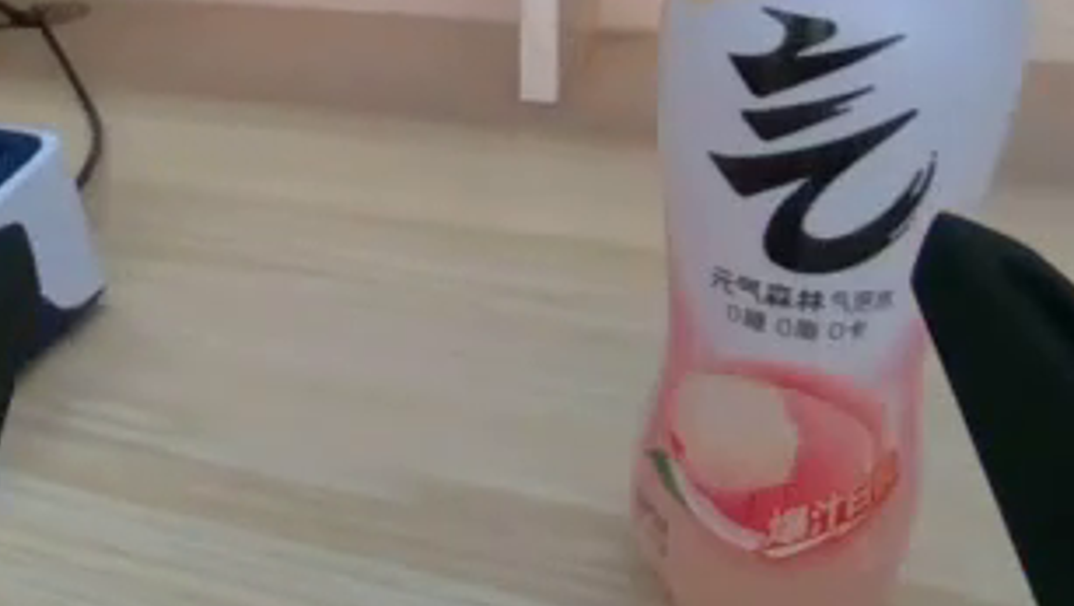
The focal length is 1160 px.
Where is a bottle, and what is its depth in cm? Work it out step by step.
Position in the image: (844, 12)
Endpoints: (664, 151), (992, 171)
Apparent size = √((992 - 664)² + (171 - 151)²) = 329 px
Physical size ≈ 5.7 cm
Depth = focal length · physical size / apparent size = 1160 · 5.7 / 329 = 20.1 cm
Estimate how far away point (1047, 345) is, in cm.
9.9
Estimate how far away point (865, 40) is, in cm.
18.5
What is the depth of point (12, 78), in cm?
63.4
